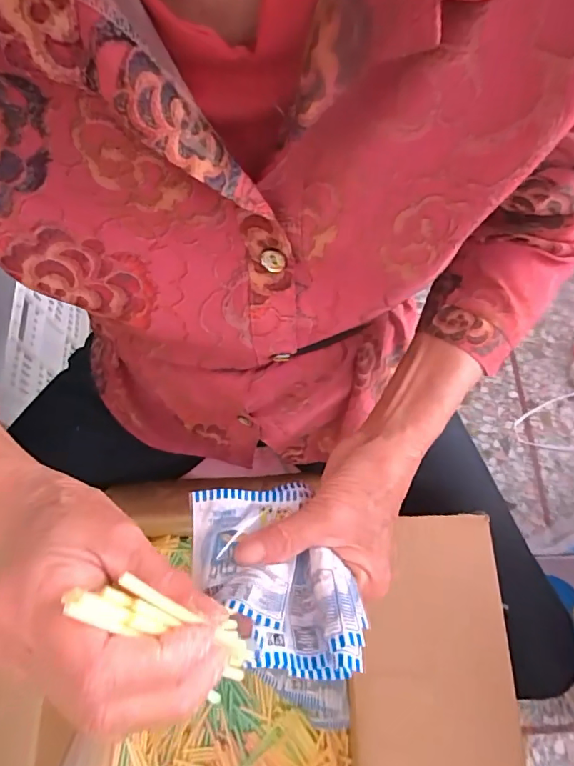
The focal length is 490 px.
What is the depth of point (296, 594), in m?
0.233
